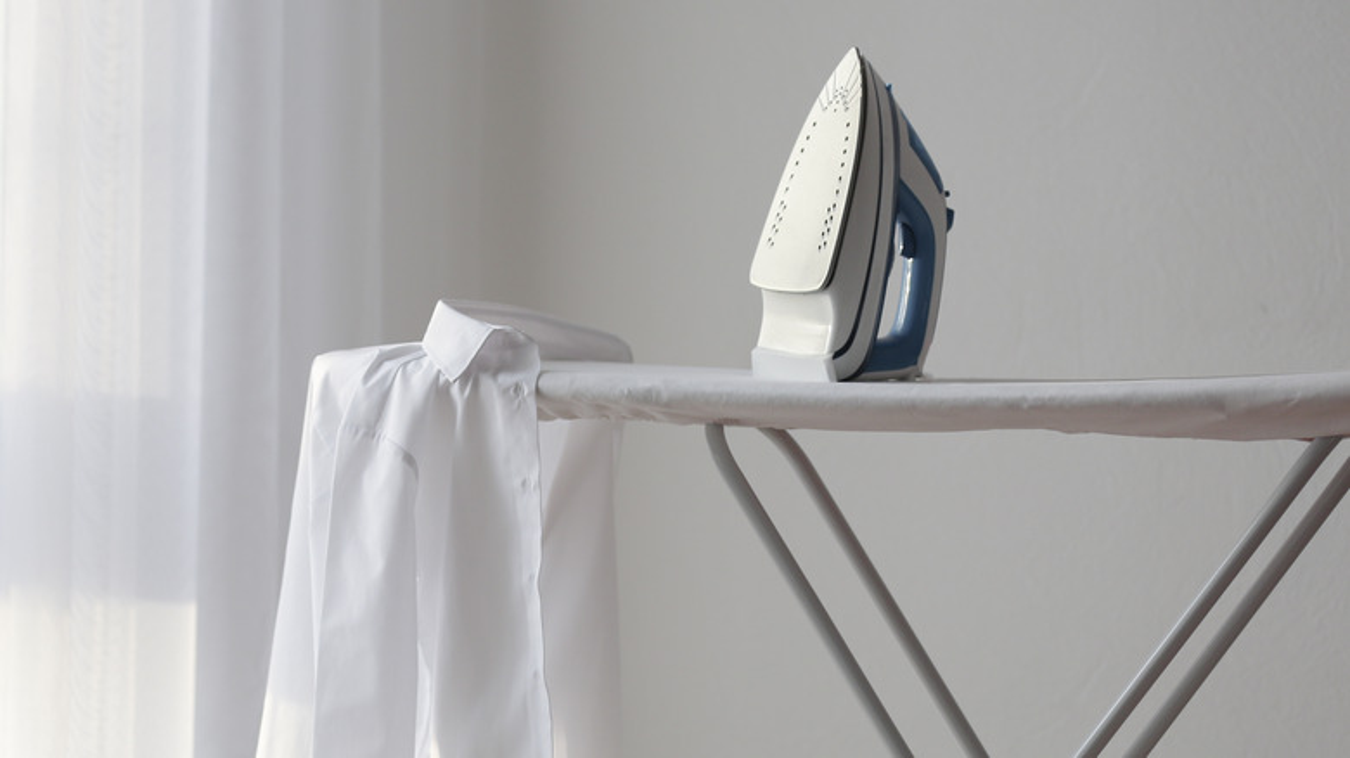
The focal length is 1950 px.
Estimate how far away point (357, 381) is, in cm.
178.3
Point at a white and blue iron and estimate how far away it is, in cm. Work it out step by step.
Position in the image: (850, 243)
Endpoints: (836, 378), (867, 63)
Span in pixels = √((867 − 836)² + (378 − 63)²) = 317 px
Real span ≈ 29.9 cm
Distance from the camera = focal length × real span / span in pixels = 1950 × 29.9 / 317 = 183.9 cm
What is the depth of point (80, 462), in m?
2.328
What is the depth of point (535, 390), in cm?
171.5
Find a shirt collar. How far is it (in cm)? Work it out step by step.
Position in the image: (454, 340)
Endpoints: (447, 378), (459, 312)
Span in pixels = √((459 − 447)² + (378 − 312)²) = 67 px
Real span ≈ 6.0 cm
Distance from the camera = focal length × real span / span in pixels = 1950 × 6.0 / 67 = 174.6 cm
